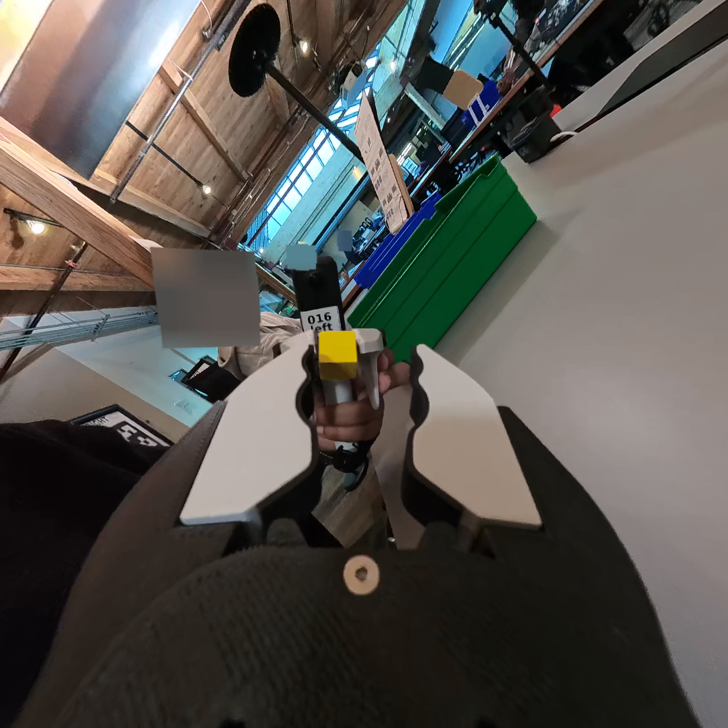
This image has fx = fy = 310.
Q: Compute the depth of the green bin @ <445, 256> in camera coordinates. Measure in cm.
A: ~39.8 centimetres
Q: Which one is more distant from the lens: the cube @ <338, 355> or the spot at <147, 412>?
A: the spot at <147, 412>
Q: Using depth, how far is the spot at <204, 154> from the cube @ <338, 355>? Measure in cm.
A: ~568.1 centimetres
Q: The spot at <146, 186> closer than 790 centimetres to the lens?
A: yes
